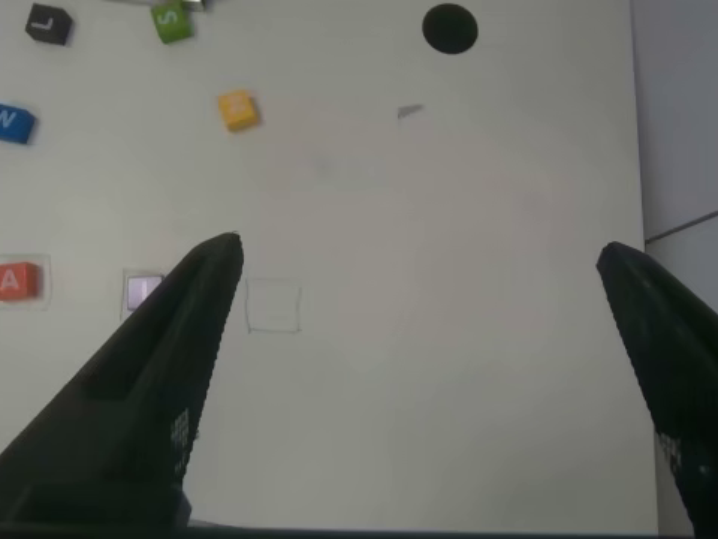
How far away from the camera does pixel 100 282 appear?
448mm

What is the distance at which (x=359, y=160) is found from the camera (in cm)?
47.9

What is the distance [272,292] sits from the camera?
1.488 feet

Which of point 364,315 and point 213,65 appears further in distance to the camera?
point 213,65

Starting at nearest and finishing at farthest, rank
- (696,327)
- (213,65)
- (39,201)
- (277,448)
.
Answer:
(696,327), (277,448), (39,201), (213,65)

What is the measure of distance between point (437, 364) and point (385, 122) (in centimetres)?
24.3

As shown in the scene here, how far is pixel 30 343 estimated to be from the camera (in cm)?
43.7

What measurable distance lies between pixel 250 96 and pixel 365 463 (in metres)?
0.364

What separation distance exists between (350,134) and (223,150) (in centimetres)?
12.4

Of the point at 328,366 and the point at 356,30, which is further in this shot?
the point at 356,30

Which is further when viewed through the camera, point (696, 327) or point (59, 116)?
point (59, 116)

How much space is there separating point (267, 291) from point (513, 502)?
29.5 cm

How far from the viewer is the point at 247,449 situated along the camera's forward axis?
42.9 cm

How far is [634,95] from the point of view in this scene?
50.2 cm

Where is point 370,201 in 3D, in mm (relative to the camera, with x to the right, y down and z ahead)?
(12, -66, 472)

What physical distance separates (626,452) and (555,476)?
72mm

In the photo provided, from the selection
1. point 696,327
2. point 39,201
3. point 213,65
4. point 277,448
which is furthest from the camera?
point 213,65

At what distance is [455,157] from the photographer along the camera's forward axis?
483 millimetres

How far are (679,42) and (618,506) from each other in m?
0.437

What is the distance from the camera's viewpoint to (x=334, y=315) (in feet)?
1.483

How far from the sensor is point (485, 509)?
0.425m

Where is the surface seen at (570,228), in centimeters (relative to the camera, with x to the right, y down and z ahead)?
(21.1, -4.1, 47.4)

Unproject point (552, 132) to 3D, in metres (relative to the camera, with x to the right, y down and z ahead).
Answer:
(0.200, -0.141, 0.492)
